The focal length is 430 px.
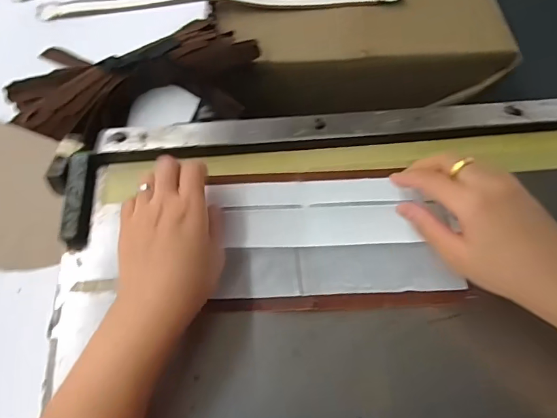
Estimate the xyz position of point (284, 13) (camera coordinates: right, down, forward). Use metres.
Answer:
(0.010, -0.311, 0.663)

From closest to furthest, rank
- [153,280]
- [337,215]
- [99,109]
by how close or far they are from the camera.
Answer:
[153,280], [337,215], [99,109]

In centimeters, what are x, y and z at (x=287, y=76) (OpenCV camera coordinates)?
(1.3, -19.6, 62.6)

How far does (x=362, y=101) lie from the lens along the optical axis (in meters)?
0.666

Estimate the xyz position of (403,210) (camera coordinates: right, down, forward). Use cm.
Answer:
(9.4, 0.0, 34.2)

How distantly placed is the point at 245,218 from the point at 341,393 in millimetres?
142

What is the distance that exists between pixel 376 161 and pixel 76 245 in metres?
0.261

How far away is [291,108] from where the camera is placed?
64.9cm

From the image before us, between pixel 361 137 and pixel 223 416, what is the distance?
0.246 meters

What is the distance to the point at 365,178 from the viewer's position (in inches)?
14.61

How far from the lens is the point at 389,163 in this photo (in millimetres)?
376

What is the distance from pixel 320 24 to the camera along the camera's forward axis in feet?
2.144

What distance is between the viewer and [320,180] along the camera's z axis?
377 millimetres

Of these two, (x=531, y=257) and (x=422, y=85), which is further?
(x=422, y=85)

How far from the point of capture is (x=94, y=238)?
34.6cm

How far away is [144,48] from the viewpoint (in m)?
0.552

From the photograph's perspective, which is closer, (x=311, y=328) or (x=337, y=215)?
(x=311, y=328)

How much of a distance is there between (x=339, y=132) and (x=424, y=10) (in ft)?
1.373

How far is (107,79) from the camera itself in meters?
0.523

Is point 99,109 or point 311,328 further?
point 99,109

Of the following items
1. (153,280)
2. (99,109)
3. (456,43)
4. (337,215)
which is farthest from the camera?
(456,43)

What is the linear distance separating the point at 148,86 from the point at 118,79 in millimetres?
44

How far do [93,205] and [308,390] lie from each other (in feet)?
0.734
